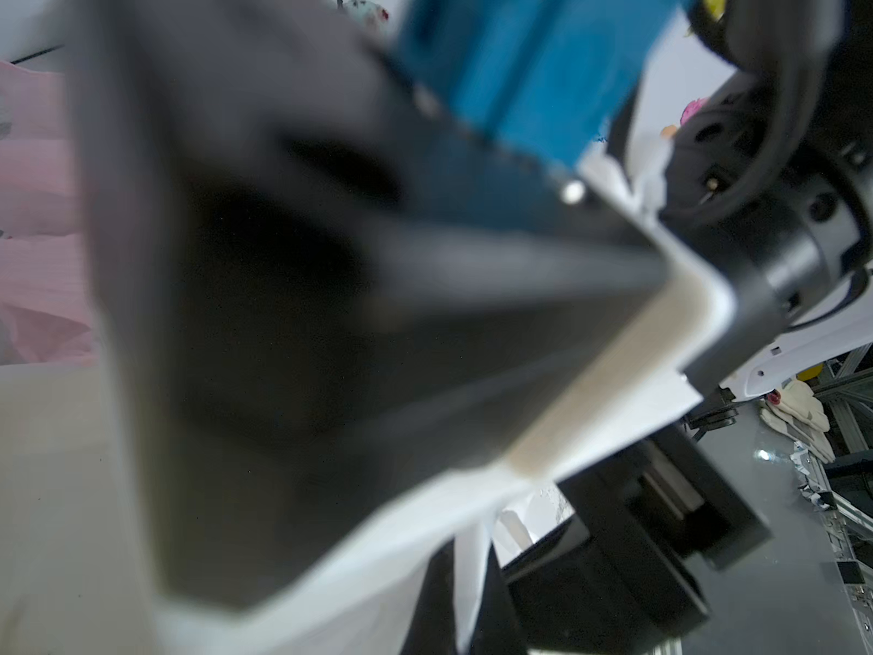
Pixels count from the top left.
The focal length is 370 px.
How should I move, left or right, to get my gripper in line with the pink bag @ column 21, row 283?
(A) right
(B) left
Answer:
B
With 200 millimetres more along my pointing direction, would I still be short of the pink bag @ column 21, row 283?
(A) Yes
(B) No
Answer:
B
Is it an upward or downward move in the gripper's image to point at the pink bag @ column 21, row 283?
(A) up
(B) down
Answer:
A
